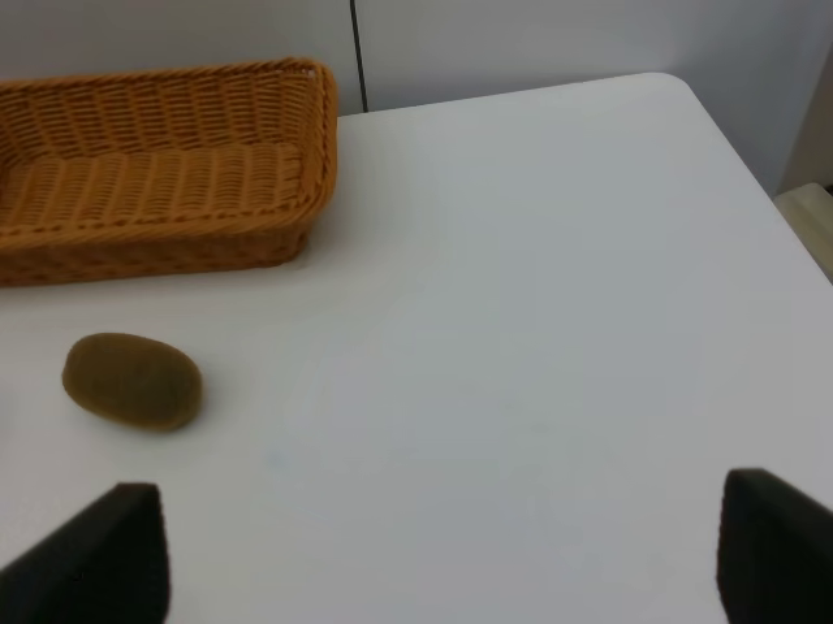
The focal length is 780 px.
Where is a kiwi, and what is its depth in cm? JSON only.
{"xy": [132, 380], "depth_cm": 43.0}
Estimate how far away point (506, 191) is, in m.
0.59
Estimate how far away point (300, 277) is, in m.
0.54
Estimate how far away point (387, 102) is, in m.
0.70
